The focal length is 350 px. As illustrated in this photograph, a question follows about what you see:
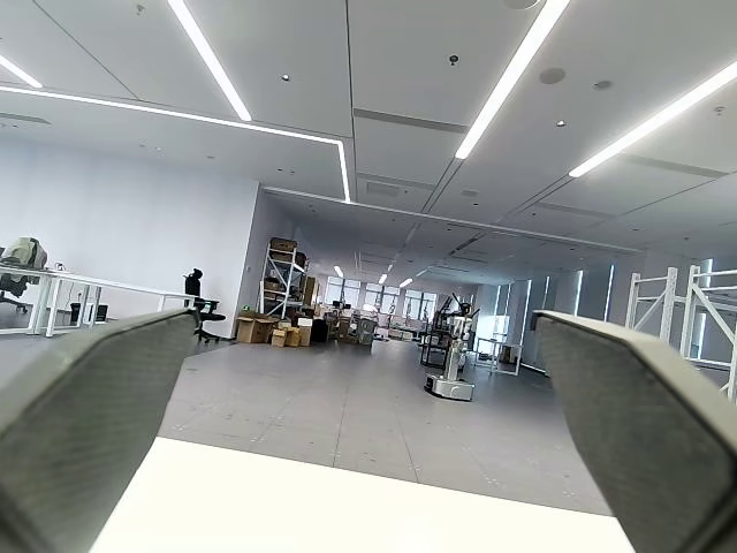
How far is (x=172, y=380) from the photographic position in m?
0.085

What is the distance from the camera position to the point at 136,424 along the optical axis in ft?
0.225

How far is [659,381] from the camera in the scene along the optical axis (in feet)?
0.174

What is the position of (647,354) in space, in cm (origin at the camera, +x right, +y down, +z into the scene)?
(4.6, 0.9, 5.7)

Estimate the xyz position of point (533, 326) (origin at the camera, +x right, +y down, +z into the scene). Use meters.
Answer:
(0.045, 0.008, 0.094)

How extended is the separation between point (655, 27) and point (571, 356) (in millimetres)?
2588

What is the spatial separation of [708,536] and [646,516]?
1.1cm

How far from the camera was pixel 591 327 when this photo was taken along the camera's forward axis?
0.227 feet

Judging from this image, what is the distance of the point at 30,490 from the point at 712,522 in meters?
0.090

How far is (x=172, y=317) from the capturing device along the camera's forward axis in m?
0.083

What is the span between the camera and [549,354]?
0.280ft

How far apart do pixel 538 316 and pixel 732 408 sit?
0.150 feet

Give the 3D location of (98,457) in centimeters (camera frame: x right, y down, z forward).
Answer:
(-4.4, 2.7, 5.7)

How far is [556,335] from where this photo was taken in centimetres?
8.2

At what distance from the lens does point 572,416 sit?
7.6cm

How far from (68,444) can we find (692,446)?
0.291 feet

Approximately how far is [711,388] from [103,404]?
0.094 metres

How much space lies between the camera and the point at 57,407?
0.049 meters
